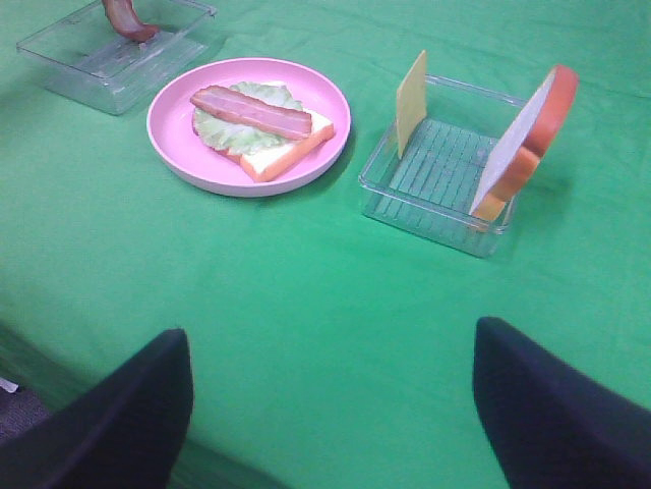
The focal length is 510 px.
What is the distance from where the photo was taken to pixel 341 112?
1.769ft

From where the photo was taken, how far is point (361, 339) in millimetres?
393

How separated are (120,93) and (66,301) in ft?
0.902

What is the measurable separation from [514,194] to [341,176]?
0.166 metres

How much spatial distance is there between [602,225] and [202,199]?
14.88 inches

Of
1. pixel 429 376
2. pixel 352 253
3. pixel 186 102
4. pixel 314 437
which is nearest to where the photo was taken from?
pixel 314 437

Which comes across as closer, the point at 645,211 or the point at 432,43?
the point at 645,211

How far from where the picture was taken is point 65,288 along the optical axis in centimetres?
41.1

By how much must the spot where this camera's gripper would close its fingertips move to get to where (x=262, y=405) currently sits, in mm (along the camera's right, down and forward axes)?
(-44, 94, 236)

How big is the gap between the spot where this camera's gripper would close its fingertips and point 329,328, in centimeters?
28.1

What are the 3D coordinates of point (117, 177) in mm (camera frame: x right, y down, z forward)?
(-202, -47, 495)

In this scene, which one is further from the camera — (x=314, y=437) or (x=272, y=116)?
(x=272, y=116)

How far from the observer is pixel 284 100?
543 mm

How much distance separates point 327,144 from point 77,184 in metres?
0.245

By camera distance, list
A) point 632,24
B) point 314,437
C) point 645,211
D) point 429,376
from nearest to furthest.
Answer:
point 314,437, point 429,376, point 645,211, point 632,24

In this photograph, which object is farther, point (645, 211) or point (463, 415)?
point (645, 211)

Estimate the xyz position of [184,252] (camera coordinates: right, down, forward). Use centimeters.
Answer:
(-12.2, 2.3, 44.0)

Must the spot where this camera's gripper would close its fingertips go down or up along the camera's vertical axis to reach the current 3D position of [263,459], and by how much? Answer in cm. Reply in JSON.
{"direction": "down", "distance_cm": 12.2}

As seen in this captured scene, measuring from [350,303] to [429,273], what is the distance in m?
0.076

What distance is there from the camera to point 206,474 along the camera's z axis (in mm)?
352

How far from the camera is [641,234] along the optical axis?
18.82 inches

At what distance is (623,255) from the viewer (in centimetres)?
46.0

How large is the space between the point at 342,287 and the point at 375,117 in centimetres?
23.5

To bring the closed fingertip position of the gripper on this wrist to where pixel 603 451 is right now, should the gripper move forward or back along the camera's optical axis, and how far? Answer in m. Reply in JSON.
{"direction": "back", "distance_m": 0.051}

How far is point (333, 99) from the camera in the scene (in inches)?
21.83

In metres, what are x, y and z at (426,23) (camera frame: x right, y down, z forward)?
(0.141, -0.284, 0.719)

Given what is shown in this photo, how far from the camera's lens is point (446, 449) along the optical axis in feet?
1.123
